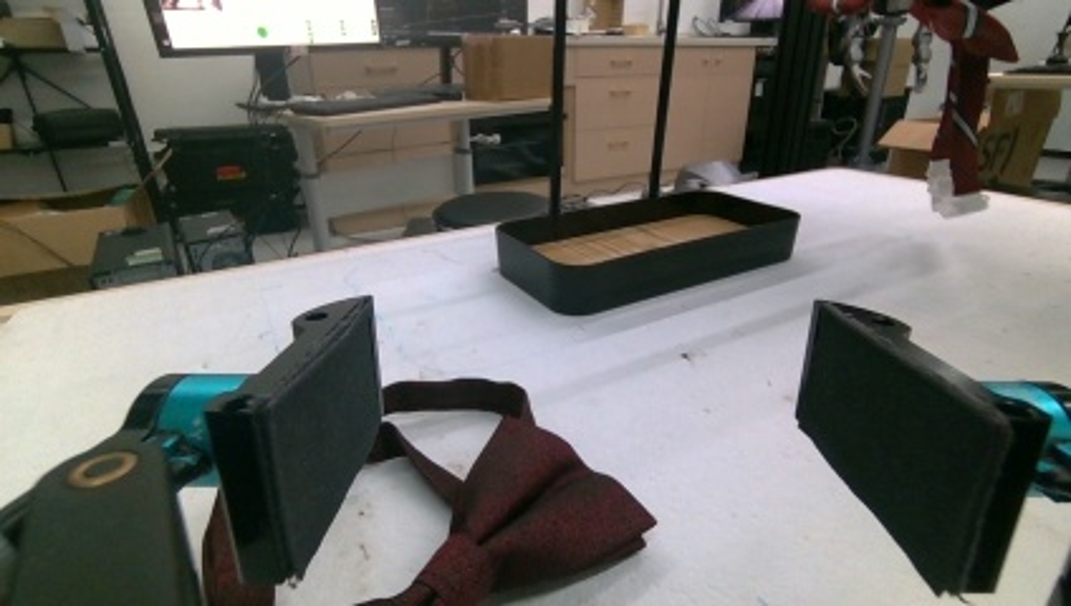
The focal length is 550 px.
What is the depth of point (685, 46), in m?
2.913
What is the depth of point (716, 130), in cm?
320.6
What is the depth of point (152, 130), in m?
2.507
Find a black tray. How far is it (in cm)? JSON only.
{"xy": [622, 279], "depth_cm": 30.8}
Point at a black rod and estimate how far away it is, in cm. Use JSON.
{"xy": [663, 99], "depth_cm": 41.0}
